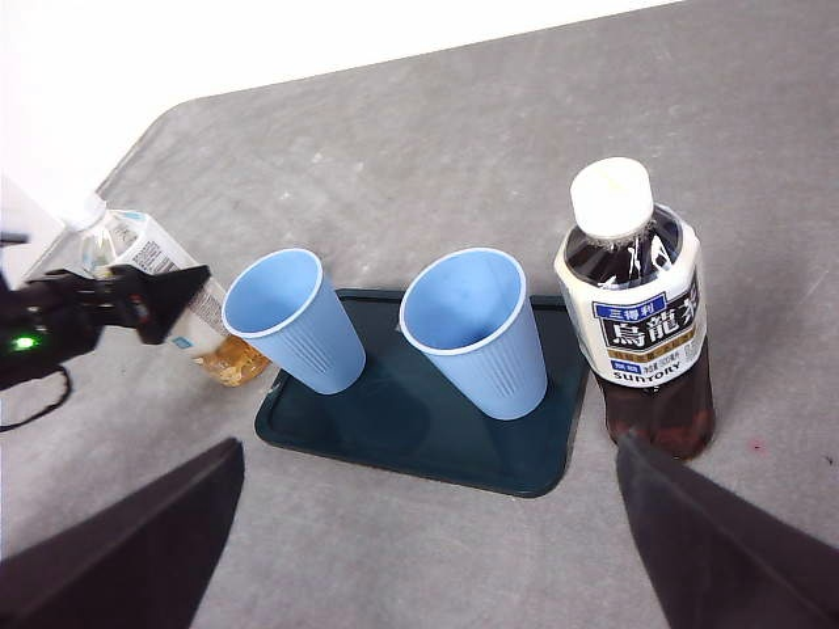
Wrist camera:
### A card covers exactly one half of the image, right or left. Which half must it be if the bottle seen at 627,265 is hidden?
right

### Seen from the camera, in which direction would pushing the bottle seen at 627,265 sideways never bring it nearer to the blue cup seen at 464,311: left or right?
right

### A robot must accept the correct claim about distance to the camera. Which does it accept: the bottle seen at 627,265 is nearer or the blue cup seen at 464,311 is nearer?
the bottle is nearer

